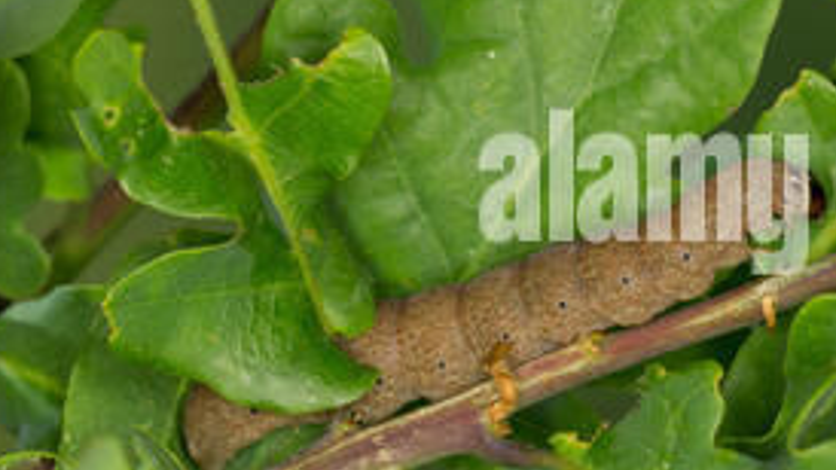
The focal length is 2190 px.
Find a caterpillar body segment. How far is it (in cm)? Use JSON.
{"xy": [532, 306], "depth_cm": 13.1}
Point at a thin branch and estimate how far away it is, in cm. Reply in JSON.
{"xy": [468, 419], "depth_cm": 12.9}
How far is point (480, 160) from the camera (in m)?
0.130
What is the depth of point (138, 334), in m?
0.125
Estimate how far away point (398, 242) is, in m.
0.132
